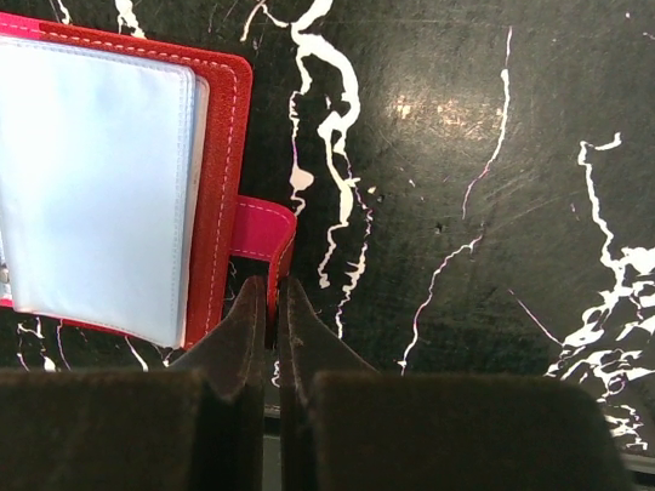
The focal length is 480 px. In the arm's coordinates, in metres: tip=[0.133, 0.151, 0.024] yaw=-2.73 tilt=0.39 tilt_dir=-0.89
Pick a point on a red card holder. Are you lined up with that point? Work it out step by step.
Red card holder: pixel (237, 224)
Spot straight below the gripper: (278, 270)
Offset right in the picture ~ -0.012 m
Offset up in the picture ~ 0.018 m
Picture right, in the arm's axes = (cos(yaw), sin(yaw)) = (cos(-2.73), sin(-2.73)) = (-0.916, -0.400)
Picture up, in the arm's axes = (-sin(yaw), cos(yaw)) = (0.400, -0.916)
Move = offset right * picture right + offset up * picture up = -0.012 * (-0.916, -0.400) + 0.018 * (0.400, -0.916) = (0.018, -0.012) m
Goal = tip + move = (0.133, 0.151) + (0.018, -0.012) = (0.151, 0.139) m
Length of the move = sqrt(0.018**2 + (-0.012)**2) = 0.022 m
Lined up (within 0.02 m)? 0.022 >= 0.02, so no
